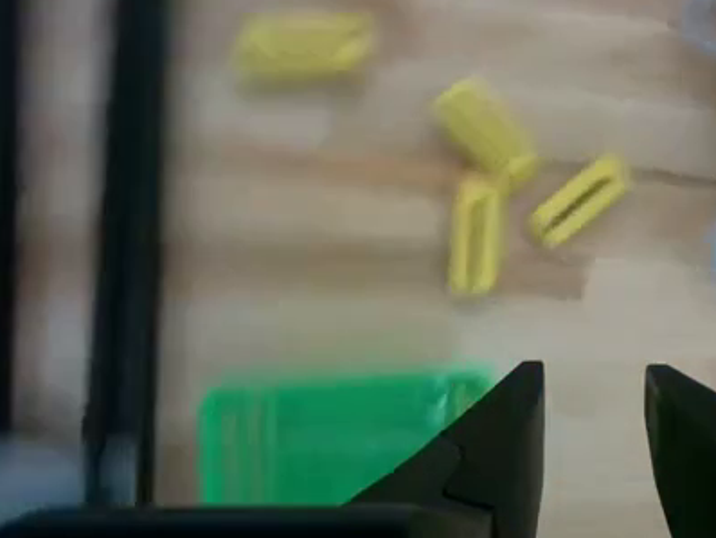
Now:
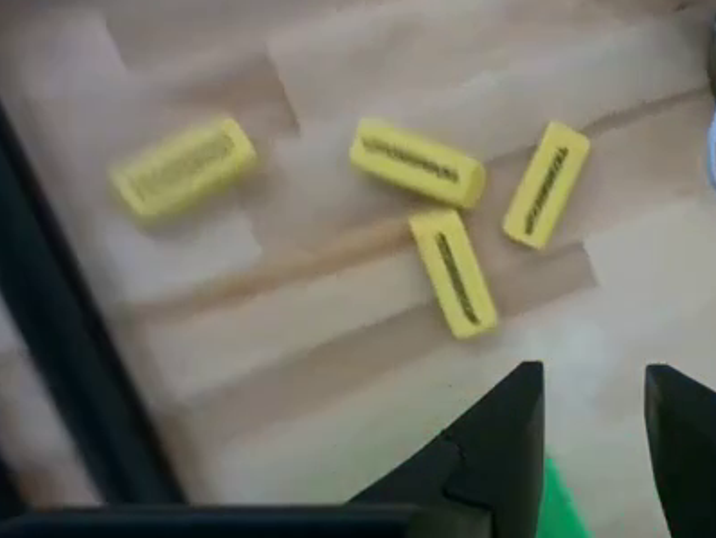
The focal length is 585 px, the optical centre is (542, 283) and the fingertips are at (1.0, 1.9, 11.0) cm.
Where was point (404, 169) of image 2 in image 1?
[469, 135]
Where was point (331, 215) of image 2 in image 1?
[393, 141]
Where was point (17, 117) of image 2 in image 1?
out of view
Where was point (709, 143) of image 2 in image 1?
out of view
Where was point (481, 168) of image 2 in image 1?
[534, 163]
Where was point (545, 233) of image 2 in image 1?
[559, 239]
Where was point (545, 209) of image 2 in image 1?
[568, 220]
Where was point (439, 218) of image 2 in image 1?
[484, 188]
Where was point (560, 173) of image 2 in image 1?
[595, 196]
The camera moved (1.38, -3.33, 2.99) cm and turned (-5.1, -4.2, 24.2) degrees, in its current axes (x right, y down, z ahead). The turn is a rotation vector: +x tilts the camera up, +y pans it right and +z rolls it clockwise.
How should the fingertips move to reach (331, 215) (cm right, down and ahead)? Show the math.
Same point in image 1: (393, 141)
Lens distortion: small
Corrected for the turn = (393, 141) rotated by (5.1, 4.2, -24.2) degrees = (378, 155)
Shift in y = 155 - 215 = -60 px
Pixels from centre = 155 - 283 = -128 px
Depth = (focal length · move down - pixels from centre · move ahead) / shift = (585 · (-3.33) - (-128) · 2.99) / (-60) = (-1948.05 - (-382.72)) / (-60) = -1565.33 / (-60) = 26.1 cm
Right of the camera = (x - centre x) · depth / focal length = (331 - 542) · 26.1 / 585 = -9.4 cm
Down from the camera = (y - centre y) · depth / focal length = (215 - 283) · 26.1 / 585 = -3.0 cm
Offset = (right, down, depth) - fingertips = (-9.4, -3.0, 26.1) - (1.0, 1.9, 11.0) = (-10.4, -4.9, 15.1) cm
Would closing now pinch that exact spot? no
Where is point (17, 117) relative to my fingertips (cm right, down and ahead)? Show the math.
Same point in image 1: out of view, so can't triangulate
Depth ≈ 23.3 cm
Right of the camera ≈ -21.3 cm
Down from the camera ≈ -6.7 cm
Offset = (right, down, depth) - fingertips = (-21.3, -6.7, 23.3) - (1.0, 1.9, 11.0) = (-22.3, -8.6, 12.3) cm
Would closing now pinch that exact spot? no
